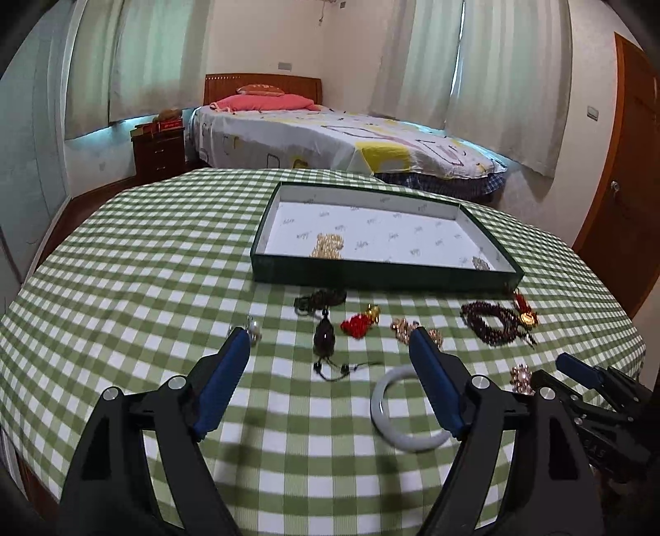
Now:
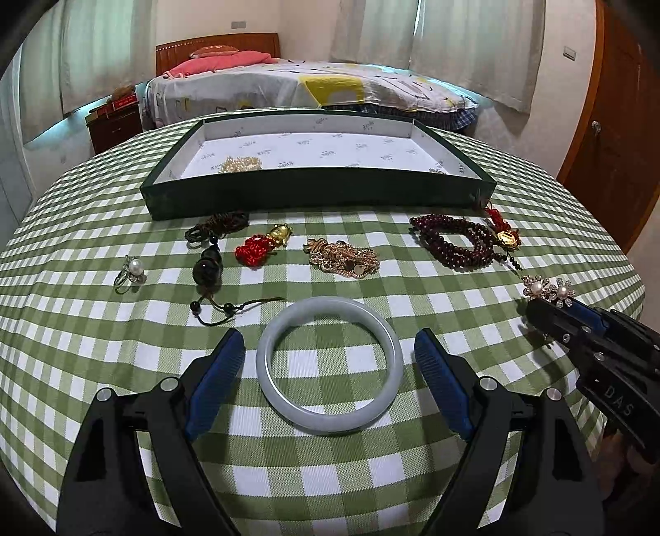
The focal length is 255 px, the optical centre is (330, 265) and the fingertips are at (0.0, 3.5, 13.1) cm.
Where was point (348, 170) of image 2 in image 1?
[418, 267]
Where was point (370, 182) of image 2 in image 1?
[436, 276]
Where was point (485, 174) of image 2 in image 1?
[516, 265]
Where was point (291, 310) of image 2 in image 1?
[391, 373]
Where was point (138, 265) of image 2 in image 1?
[258, 325]
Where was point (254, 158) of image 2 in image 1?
[337, 236]
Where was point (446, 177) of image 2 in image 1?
[488, 271]
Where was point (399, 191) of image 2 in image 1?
[454, 282]
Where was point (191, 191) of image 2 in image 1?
[294, 265]
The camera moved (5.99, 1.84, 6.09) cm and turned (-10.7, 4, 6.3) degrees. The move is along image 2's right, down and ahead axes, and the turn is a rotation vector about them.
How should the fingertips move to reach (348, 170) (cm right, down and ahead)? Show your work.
Match in image 1: (418, 267)
Lens distortion: too large to triangulate
Estimated depth ≈ 18.1 cm
Right of the camera ≈ 1.4 cm
Down from the camera ≈ -7.1 cm
From the fingertips = (right, down, depth) - fingertips = (1.4, -7.1, 18.1) - (0.0, 3.5, 13.1) = (1.4, -10.6, 5.0) cm
Between the fingers? no
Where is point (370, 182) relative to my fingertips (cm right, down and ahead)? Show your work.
Match in image 1: (436, 276)
Lens distortion: too large to triangulate
Estimated depth ≈ 19.2 cm
Right of the camera ≈ 3.2 cm
Down from the camera ≈ -6.6 cm
From the fingertips = (right, down, depth) - fingertips = (3.2, -6.6, 19.2) - (0.0, 3.5, 13.1) = (3.2, -10.1, 6.1) cm
Between the fingers? no
